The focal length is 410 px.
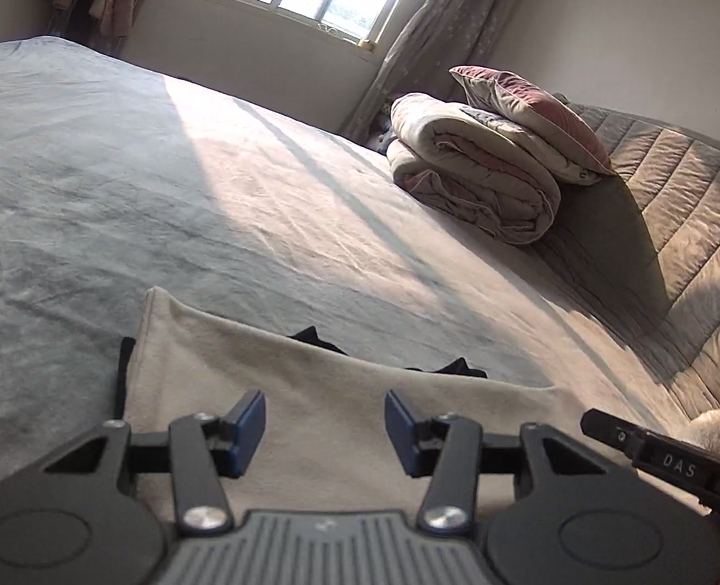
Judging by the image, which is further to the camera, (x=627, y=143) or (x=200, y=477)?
(x=627, y=143)

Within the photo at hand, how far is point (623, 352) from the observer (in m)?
0.748

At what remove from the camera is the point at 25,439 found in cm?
12.9

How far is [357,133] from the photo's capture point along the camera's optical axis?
2291mm

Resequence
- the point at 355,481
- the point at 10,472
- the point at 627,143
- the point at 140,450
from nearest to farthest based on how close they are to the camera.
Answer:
the point at 140,450 < the point at 10,472 < the point at 355,481 < the point at 627,143

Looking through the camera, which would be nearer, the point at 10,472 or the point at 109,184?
the point at 10,472

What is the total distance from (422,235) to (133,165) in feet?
1.665

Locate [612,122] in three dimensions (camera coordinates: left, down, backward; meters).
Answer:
(-0.926, -0.612, -1.194)

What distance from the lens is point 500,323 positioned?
559 mm

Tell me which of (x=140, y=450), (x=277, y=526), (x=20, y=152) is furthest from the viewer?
(x=20, y=152)

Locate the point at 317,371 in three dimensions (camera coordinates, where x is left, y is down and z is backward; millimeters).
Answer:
(24, 46, -234)

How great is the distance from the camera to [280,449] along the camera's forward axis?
0.185 m

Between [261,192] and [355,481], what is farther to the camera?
[261,192]

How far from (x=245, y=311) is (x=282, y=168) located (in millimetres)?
483

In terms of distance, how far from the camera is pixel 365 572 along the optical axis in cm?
4.8

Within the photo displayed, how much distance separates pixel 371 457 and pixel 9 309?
0.229 m

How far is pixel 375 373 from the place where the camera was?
0.253m

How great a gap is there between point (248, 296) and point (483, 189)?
0.956 meters

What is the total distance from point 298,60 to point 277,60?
0.127 metres

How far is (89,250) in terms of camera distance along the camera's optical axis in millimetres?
262

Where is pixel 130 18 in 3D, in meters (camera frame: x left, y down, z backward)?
(1.274, -1.602, -1.701)

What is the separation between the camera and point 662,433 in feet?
1.727

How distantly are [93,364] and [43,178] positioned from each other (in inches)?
10.34
